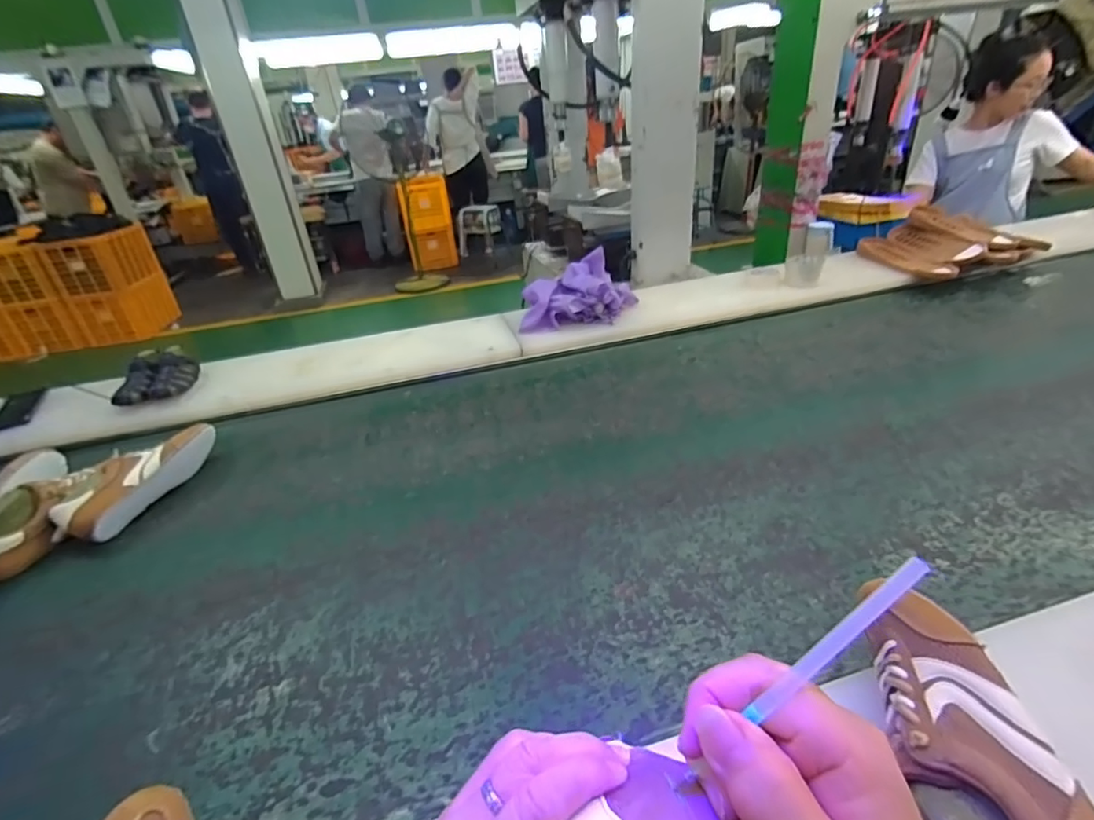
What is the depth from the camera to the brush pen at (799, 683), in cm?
19.0
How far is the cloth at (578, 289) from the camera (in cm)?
128.9
